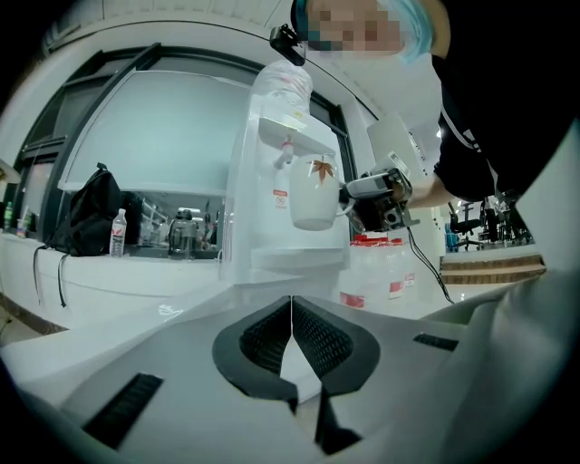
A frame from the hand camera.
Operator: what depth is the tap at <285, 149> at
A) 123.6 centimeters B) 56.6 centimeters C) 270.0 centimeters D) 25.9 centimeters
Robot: D)
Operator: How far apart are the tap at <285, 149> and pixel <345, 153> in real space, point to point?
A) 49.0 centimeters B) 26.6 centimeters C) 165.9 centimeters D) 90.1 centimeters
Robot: C)
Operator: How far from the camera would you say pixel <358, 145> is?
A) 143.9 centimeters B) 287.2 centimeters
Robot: A)
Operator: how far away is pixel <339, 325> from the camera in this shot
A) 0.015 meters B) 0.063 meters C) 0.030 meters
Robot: B)
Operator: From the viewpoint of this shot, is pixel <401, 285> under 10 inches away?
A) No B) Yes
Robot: A)
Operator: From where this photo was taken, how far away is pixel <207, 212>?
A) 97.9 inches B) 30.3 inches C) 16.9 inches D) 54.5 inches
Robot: B)
